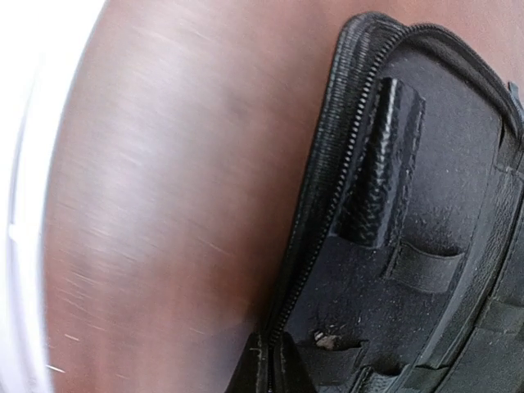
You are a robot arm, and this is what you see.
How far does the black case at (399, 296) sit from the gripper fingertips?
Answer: approximately 0.055 metres
